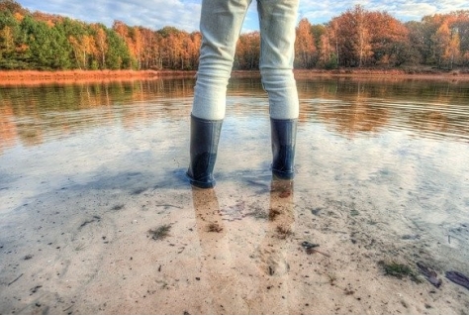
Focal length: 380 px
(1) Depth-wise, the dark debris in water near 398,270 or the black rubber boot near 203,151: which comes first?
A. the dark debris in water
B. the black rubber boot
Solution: A.
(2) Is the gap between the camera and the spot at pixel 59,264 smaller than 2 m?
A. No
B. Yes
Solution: B.
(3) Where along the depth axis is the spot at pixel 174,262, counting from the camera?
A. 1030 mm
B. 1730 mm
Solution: A.
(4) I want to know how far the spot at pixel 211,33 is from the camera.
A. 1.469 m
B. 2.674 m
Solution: A.
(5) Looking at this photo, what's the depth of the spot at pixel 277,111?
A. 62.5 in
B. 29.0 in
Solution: A.
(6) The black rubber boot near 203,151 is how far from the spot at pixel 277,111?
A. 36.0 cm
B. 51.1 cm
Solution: A.
